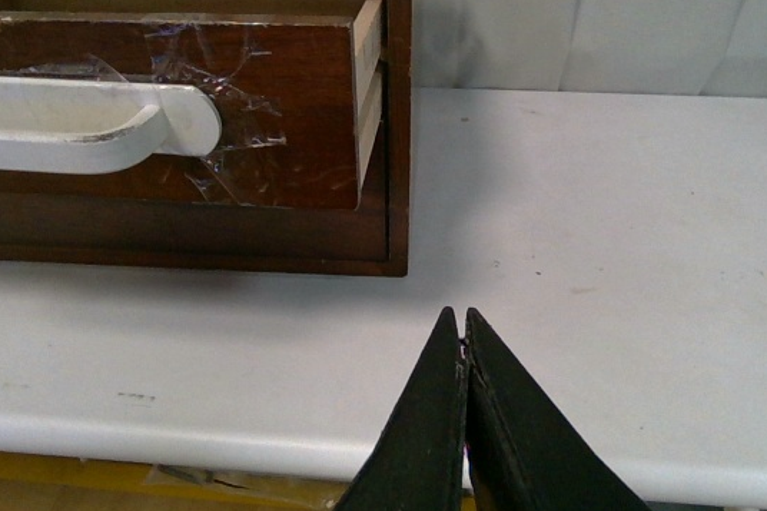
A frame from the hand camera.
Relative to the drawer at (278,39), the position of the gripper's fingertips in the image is lower.
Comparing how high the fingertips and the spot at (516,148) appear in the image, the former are lower.
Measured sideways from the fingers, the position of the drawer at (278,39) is 5.1 cm left.
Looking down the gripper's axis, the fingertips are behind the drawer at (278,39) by 12.5 cm.
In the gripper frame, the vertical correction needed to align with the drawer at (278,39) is 1.6 cm up.
